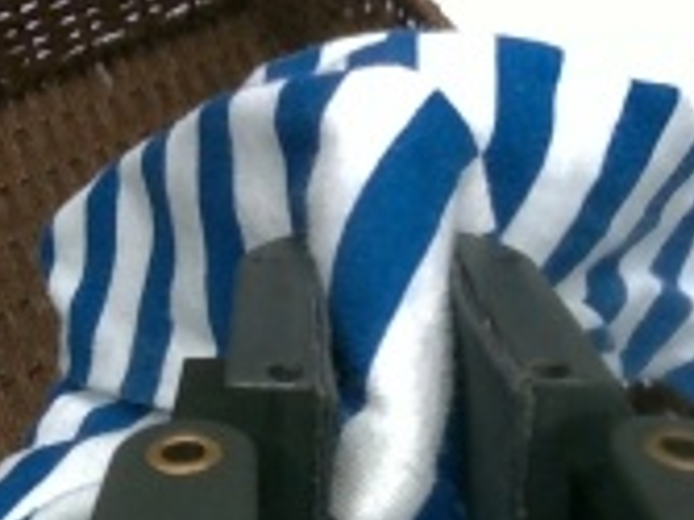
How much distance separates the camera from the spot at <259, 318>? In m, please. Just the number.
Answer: 0.086
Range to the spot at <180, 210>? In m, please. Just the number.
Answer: 0.125
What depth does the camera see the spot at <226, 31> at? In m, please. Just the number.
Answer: 0.406
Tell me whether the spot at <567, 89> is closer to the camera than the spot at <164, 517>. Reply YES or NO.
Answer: NO.
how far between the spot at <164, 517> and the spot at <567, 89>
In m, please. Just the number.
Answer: 0.068
